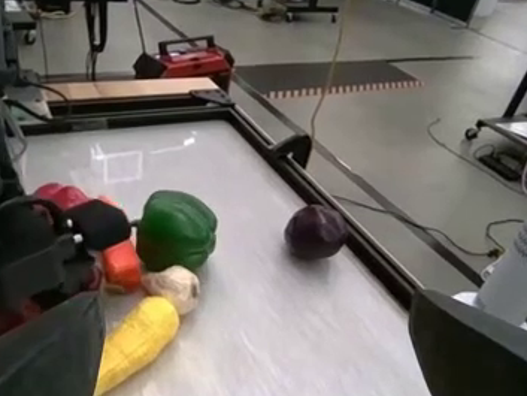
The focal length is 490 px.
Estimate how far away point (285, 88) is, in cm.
353.3
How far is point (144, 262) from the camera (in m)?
0.48
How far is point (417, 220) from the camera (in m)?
2.38
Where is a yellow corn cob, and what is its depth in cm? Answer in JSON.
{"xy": [145, 332], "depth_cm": 39.7}
